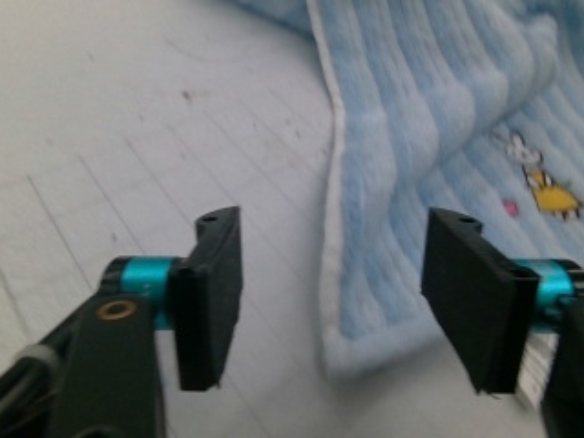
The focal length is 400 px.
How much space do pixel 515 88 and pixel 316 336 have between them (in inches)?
7.55

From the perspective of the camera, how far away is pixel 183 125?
0.184 m

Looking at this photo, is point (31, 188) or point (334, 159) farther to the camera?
point (334, 159)

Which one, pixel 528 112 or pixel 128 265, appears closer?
pixel 128 265

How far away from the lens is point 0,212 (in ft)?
0.462

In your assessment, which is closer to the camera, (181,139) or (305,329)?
(305,329)

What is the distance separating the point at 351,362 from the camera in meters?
0.126

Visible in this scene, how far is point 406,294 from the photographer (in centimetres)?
14.5

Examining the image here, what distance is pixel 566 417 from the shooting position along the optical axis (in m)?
0.063

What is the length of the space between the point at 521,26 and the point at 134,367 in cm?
28.0

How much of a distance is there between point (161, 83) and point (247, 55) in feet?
0.180

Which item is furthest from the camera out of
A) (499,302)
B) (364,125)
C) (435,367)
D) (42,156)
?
(364,125)

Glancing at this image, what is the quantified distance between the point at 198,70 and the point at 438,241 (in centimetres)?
16.9

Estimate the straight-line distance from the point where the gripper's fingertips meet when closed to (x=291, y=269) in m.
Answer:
0.034

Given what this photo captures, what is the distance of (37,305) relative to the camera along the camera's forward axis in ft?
0.403

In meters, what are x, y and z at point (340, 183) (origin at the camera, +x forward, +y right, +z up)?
(0.175, 0.021, 0.016)

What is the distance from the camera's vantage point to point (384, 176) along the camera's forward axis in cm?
18.2

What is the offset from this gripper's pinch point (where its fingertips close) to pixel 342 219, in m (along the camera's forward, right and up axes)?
(0.049, 0.010, 0.007)

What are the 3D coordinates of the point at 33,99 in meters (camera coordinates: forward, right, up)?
(0.180, -0.117, 0.054)

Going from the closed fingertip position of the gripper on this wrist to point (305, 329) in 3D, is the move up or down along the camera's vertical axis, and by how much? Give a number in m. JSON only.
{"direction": "down", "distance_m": 0.029}

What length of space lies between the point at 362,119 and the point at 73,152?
5.35 inches

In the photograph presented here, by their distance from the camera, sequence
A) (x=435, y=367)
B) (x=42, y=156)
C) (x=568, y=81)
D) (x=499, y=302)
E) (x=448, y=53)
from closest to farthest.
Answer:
(x=499, y=302)
(x=435, y=367)
(x=42, y=156)
(x=448, y=53)
(x=568, y=81)

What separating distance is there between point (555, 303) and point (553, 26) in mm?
253

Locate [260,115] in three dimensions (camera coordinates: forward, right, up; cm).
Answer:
(19.7, -1.6, 5.1)

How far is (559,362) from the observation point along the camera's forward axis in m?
0.065

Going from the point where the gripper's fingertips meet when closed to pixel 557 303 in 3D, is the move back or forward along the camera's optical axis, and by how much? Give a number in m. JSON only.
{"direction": "back", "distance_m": 0.042}

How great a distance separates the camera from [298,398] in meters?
0.117
